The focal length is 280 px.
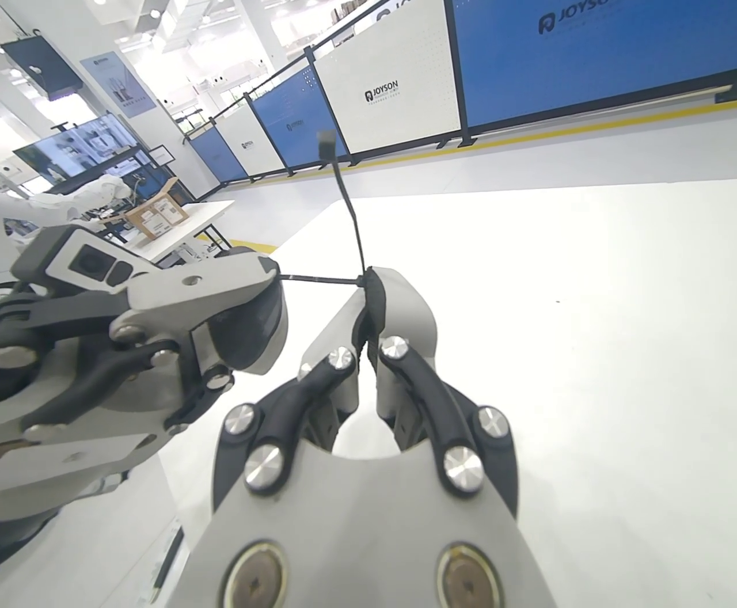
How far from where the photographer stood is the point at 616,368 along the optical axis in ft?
0.676

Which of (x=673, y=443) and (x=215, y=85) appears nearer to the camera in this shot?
(x=673, y=443)

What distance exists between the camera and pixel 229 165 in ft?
12.475

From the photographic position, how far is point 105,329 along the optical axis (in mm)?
86

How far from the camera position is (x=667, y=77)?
1.415m

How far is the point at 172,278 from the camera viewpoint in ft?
0.312

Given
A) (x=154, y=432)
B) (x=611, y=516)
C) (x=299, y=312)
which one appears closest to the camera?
(x=154, y=432)

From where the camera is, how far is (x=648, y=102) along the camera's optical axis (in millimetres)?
1558

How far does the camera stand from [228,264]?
0.106m

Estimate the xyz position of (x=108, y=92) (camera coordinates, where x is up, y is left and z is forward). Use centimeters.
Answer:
(234.5, 313.4, 297.6)

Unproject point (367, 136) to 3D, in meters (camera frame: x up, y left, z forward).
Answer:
(1.526, 0.058, 2.536)

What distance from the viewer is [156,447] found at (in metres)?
0.122

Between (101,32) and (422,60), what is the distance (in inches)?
148.40

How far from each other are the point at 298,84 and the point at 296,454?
10.799 feet

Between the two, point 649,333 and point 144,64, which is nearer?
point 649,333

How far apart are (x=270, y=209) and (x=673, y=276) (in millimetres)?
2905

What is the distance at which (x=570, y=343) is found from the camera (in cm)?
23.2

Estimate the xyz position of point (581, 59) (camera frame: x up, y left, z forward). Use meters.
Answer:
(1.383, -1.226, 1.535)

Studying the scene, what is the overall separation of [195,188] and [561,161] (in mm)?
4513

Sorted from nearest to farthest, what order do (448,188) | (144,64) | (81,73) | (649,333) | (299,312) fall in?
(649,333), (299,312), (448,188), (81,73), (144,64)

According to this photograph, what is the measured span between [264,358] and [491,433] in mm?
84

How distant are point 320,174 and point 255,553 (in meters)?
3.208

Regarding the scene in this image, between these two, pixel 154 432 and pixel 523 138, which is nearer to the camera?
pixel 154 432
